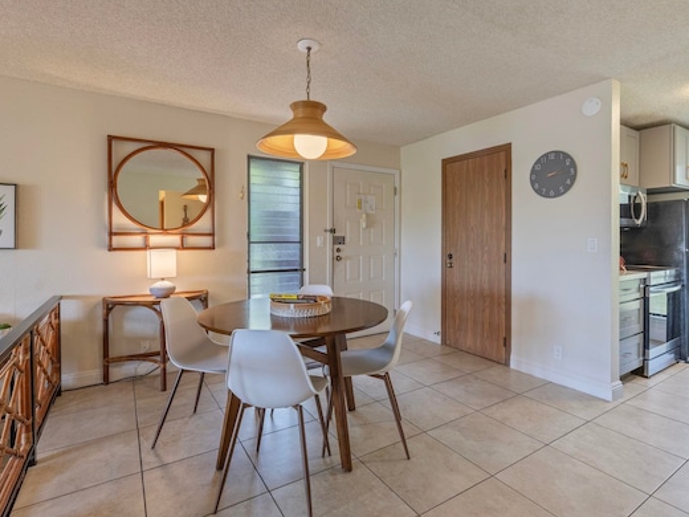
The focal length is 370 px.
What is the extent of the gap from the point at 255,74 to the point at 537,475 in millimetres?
2976

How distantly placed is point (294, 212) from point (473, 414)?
8.46ft

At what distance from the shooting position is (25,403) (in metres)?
2.09

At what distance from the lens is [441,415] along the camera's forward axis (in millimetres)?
2499

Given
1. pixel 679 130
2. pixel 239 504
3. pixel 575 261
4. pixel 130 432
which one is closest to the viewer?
pixel 239 504

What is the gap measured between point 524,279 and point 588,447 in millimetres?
1487

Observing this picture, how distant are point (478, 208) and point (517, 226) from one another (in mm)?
458

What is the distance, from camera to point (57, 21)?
80.2 inches

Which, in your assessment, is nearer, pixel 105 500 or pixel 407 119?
pixel 105 500

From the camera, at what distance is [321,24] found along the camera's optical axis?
79.7 inches

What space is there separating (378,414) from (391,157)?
3101 millimetres

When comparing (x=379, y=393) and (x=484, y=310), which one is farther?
(x=484, y=310)

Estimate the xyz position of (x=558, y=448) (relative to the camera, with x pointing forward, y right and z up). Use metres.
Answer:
(2.09, 1.21, -1.07)

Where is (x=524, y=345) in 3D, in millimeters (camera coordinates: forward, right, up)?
(3288, 1603, -771)

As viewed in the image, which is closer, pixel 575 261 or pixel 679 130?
pixel 575 261

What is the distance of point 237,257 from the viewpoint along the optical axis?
365 centimetres

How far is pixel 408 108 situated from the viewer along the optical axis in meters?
3.28

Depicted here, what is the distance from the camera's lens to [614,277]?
8.75 ft

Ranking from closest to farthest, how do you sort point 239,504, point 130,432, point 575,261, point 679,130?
point 239,504
point 130,432
point 575,261
point 679,130

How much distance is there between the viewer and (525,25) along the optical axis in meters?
1.99

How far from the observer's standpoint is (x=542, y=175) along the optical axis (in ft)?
10.1

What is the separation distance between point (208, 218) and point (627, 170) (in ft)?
12.9

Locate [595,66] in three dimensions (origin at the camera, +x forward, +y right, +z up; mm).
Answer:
(2439, 1694, 1290)
